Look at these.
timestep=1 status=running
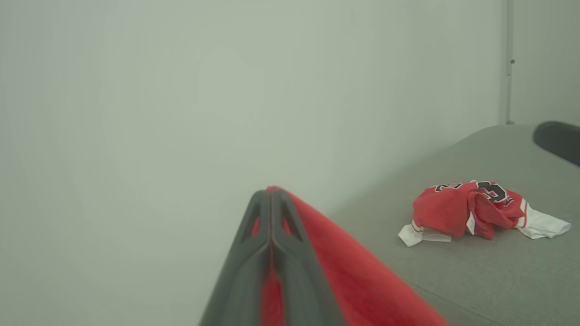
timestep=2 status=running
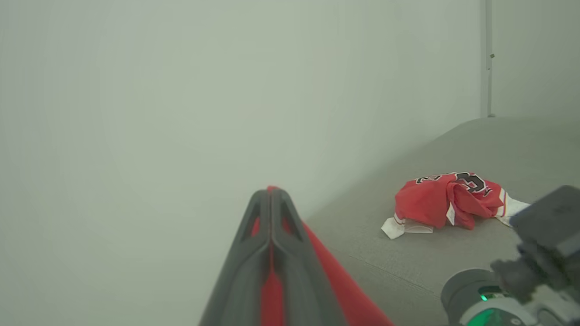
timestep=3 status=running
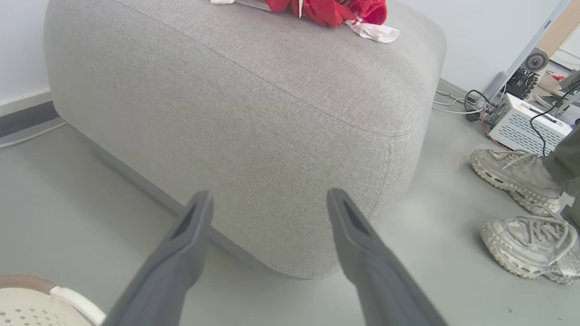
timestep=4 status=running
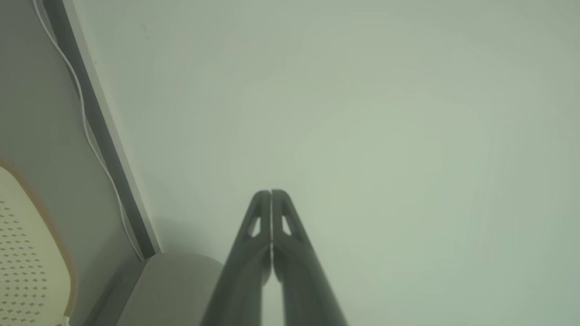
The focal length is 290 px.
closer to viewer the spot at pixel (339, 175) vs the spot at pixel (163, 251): The spot at pixel (339, 175)
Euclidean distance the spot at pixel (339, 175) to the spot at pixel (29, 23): 31.9 inches
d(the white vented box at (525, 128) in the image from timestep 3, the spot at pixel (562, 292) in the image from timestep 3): 29.6 inches
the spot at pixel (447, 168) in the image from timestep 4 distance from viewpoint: 31.0 inches
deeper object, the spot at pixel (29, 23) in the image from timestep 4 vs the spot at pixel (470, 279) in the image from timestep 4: The spot at pixel (470, 279) in the image from timestep 4
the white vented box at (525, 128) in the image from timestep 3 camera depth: 46.9 inches
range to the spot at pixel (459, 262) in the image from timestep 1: 19.9 inches
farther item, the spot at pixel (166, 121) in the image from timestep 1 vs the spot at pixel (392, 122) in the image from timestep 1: The spot at pixel (392, 122) in the image from timestep 1
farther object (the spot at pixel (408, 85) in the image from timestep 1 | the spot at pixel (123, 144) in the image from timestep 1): The spot at pixel (408, 85) in the image from timestep 1
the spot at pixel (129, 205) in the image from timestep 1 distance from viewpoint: 22.8 inches
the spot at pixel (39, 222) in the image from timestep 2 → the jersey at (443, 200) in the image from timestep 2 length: 29.1 inches
